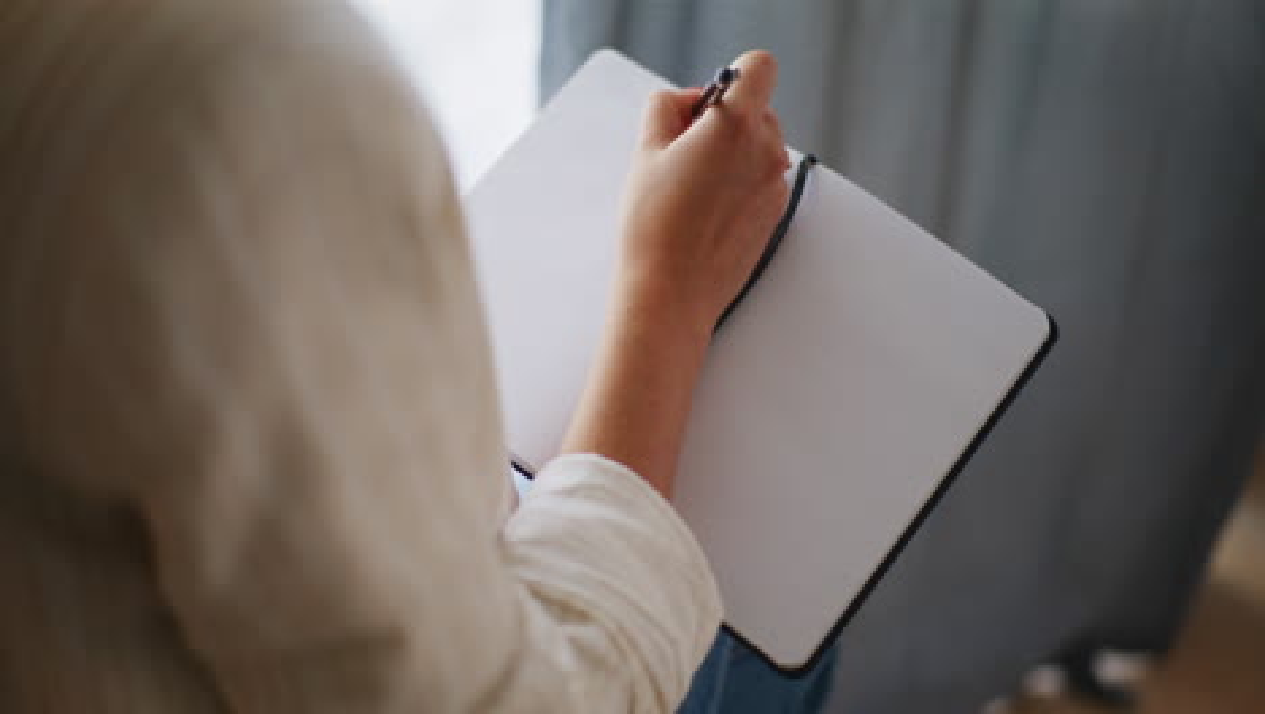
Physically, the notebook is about 260 mm in length.
